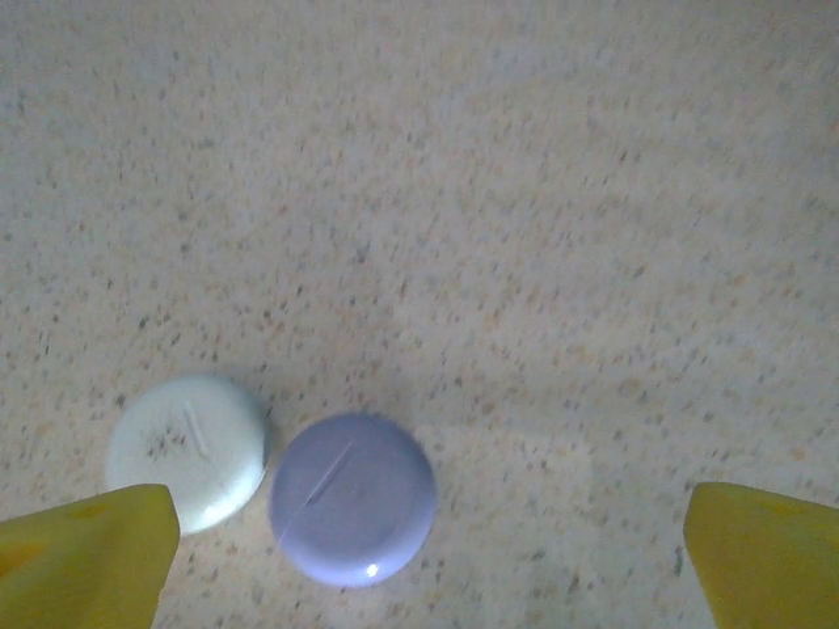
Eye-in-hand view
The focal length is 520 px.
### Compared to 3 in, is the lid at (x=354, y=494) wider?
no

